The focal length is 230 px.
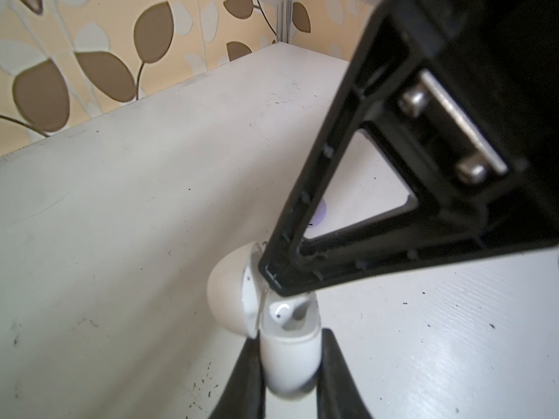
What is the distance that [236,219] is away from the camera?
29.2 centimetres

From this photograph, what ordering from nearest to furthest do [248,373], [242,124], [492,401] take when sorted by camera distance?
[248,373] < [492,401] < [242,124]

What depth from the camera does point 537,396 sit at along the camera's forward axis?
183 mm

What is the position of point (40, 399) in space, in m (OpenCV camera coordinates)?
(-0.177, 0.131, 0.184)

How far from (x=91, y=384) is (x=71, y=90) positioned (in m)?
0.438

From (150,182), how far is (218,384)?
0.825 ft

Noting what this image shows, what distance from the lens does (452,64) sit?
0.047m

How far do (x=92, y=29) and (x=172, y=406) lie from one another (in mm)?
525

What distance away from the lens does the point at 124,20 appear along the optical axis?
0.432m

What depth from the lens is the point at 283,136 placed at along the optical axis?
0.409 metres

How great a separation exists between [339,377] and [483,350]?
0.229 meters

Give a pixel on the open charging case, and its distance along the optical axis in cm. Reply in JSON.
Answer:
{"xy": [289, 366], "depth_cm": 7.0}

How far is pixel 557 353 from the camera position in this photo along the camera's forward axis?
0.203 meters

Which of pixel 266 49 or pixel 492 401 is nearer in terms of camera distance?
pixel 492 401

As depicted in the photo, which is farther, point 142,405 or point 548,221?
point 142,405

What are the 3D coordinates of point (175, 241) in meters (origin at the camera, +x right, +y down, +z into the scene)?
(-0.116, 0.034, 0.272)

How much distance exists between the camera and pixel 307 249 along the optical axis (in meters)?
0.085

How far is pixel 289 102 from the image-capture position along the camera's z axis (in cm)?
48.9
